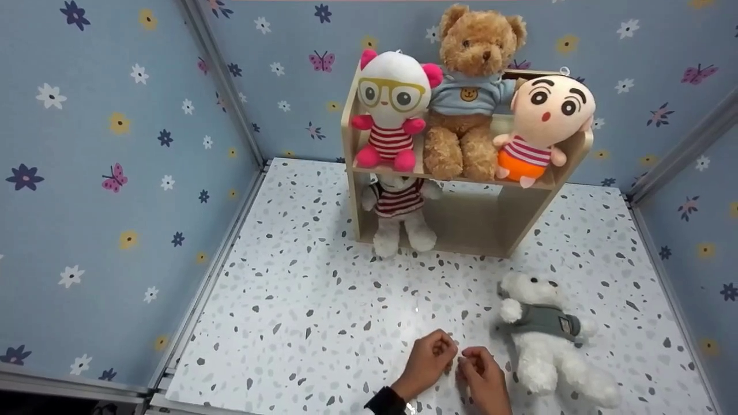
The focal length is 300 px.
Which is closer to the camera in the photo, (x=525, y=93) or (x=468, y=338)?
(x=525, y=93)

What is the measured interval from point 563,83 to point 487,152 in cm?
14.5

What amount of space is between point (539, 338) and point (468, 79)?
50.9 centimetres

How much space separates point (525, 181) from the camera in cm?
53.9

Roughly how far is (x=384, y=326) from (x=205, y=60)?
0.771 meters

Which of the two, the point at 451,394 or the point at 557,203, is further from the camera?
the point at 557,203

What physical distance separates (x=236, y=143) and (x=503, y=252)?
32.50 inches

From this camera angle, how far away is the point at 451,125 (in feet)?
1.878

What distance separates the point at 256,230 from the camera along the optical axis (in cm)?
85.6

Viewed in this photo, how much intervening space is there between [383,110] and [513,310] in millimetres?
466

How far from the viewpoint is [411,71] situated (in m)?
0.471

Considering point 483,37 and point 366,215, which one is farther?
point 366,215

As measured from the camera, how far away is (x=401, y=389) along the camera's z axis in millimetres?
560

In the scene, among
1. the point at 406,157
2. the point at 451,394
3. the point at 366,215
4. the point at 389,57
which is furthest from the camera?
the point at 366,215

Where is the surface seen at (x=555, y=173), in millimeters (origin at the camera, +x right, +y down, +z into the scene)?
(333, -72, 570)

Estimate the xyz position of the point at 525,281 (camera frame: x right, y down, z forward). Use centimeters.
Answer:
(32.8, 15.6, 67.4)

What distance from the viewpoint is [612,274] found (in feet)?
2.529

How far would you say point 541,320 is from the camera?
621 mm

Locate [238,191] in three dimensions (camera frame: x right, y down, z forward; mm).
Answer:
(-435, -61, 949)

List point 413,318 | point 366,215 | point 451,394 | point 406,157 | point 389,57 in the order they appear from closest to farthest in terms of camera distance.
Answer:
point 389,57, point 406,157, point 451,394, point 413,318, point 366,215

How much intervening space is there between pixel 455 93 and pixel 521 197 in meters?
0.480

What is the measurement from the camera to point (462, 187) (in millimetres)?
940

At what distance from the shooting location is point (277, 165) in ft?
3.293
